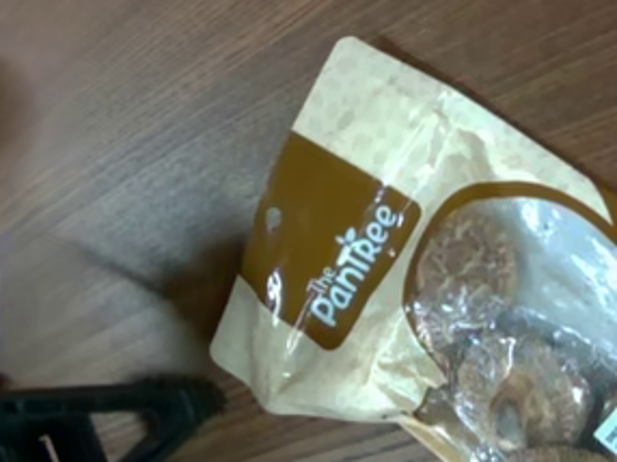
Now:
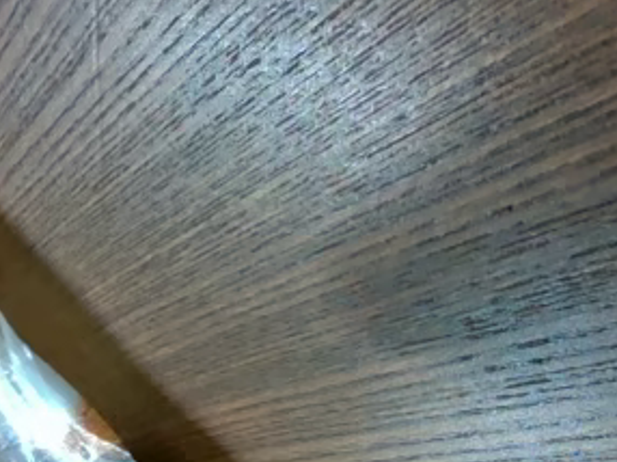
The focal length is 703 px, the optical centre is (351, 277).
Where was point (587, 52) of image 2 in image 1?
[591, 29]
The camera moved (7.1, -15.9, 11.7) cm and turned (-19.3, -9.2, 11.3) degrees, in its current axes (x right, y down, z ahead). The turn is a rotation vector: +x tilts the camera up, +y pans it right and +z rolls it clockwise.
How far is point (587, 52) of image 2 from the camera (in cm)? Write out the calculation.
Match in image 1: (591, 29)
Lens distortion: small
Without the rotation = (591, 29) rotated by (19.3, 9.2, -11.3) degrees = (701, -396)
Parallax in y = -396 - 52 = -448 px
Pixels from centre = -396 - 277 = -673 px
Depth = (focal length * move down - pixels from centre * move ahead) / parallax = (703 * (-15.9) - (-673) * 11.7) / (-448) = (-11177.7 - (-7874.1)) / (-448) = -3303.6 / (-448) = 7.4 cm
